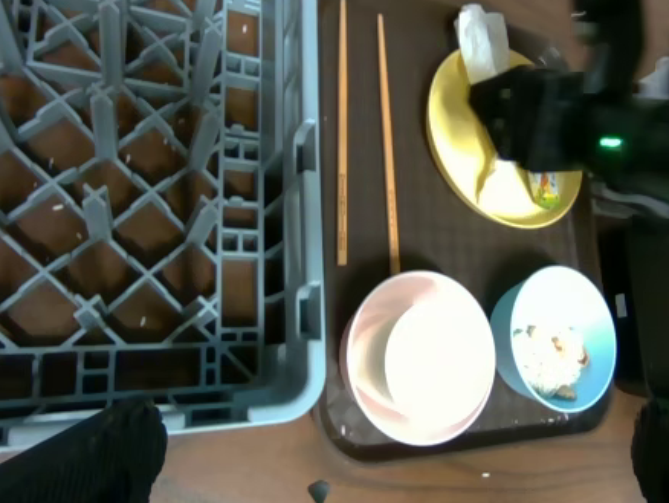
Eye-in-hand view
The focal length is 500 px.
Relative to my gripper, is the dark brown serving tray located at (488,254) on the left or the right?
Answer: right
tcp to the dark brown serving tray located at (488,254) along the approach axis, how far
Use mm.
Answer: 335
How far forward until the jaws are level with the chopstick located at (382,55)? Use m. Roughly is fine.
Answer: 0.40
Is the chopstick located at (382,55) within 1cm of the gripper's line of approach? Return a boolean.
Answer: False
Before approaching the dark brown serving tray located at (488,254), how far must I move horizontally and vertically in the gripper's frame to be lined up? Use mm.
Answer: 88 right and 131 down
